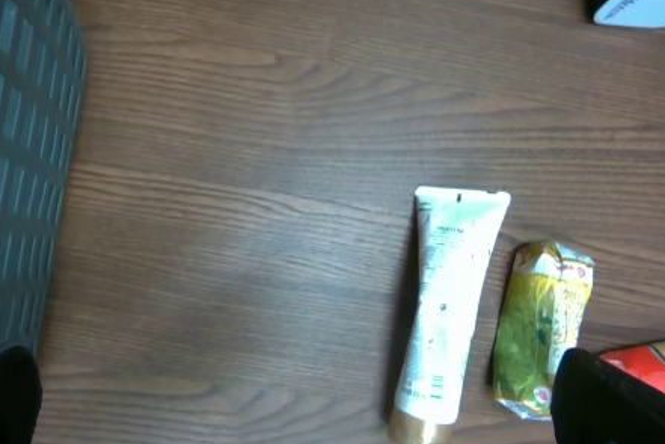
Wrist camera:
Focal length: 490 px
The tube at pixel column 459, row 213 right of the gripper? Reply YES or NO.
Answer:
YES.
Robot self-check: advance 100 mm in gripper direction; still short of the tube at pixel column 459, row 213? Reply YES or NO.
Answer:
YES.
